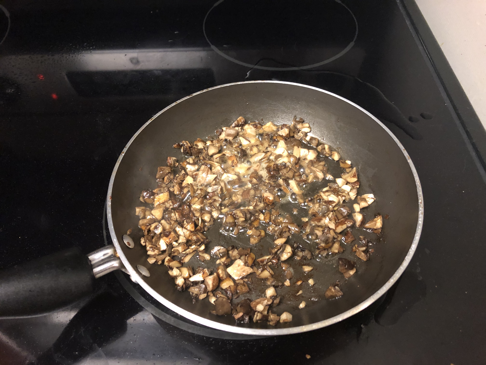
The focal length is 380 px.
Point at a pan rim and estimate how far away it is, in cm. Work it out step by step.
Position in the image: (269, 331)
Edge pixels: (111, 236), (420, 233)
Apparent span = √((420 - 111)² + (236 - 233)²) = 309 px
Physical span ≈ 25.0 cm
Distance from the camera = focal length × physical span / apparent span = 380 × 25.0 / 309 = 30.7 cm
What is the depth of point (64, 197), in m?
0.409
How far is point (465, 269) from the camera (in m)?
0.352
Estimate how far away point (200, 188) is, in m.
0.444
